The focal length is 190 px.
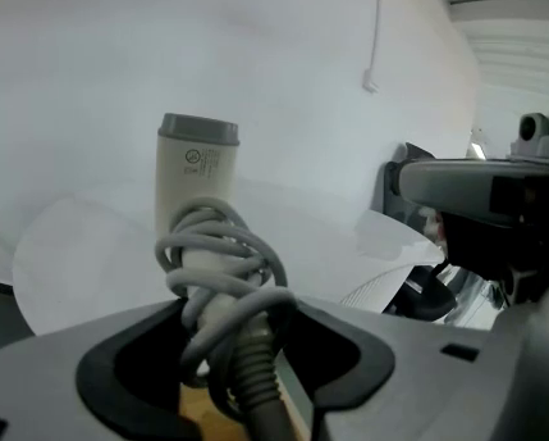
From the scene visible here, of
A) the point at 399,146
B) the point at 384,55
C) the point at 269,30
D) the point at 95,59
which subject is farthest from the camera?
the point at 399,146

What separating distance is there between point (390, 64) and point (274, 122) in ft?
2.623

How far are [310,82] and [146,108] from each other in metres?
0.646

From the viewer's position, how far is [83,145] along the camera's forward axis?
1.453 ft

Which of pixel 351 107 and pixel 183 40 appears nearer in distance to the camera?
pixel 183 40

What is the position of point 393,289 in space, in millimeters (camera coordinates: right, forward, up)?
(442, 665, -252)

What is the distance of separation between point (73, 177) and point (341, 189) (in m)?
1.209

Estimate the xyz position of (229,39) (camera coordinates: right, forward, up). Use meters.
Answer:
(-0.129, 0.503, 0.637)

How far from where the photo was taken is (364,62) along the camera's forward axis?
29.46 inches

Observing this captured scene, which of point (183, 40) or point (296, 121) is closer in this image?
point (183, 40)

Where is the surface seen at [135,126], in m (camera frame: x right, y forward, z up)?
(-0.467, 0.504, 0.324)

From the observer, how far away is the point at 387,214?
1077 millimetres

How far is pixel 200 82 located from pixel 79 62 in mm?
444

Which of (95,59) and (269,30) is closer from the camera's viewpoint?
(95,59)

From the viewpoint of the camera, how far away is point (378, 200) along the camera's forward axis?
46.13 inches

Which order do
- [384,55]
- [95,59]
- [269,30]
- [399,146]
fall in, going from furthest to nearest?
1. [399,146]
2. [384,55]
3. [269,30]
4. [95,59]

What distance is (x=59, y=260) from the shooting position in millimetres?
165

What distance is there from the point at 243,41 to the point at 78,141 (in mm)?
702

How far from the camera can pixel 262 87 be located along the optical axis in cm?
63.2

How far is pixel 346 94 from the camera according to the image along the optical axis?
2.569 ft

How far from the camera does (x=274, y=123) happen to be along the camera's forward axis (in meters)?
0.711

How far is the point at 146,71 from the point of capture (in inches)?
17.31

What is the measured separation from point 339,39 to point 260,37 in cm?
38.9
